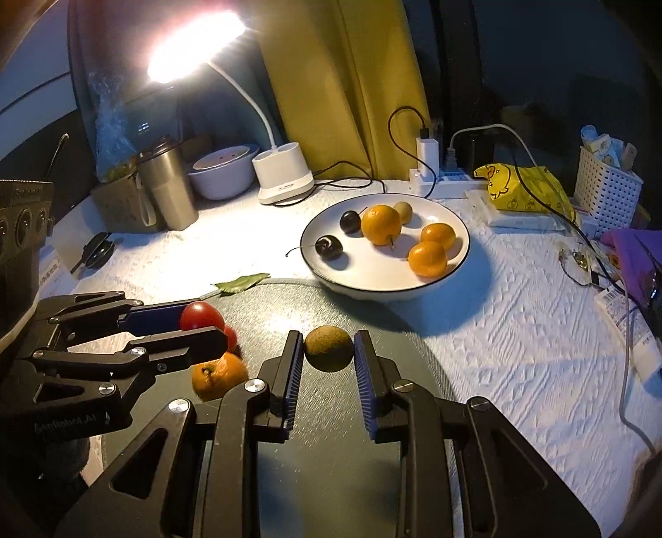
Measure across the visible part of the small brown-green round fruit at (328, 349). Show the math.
Real size ~ 2.3 cm
Opposite edges: (328, 325), (328, 372)
Size in the image = 372 - 325 = 47 px
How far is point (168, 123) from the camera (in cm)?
42.2
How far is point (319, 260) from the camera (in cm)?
26.6
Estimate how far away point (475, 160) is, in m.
0.311
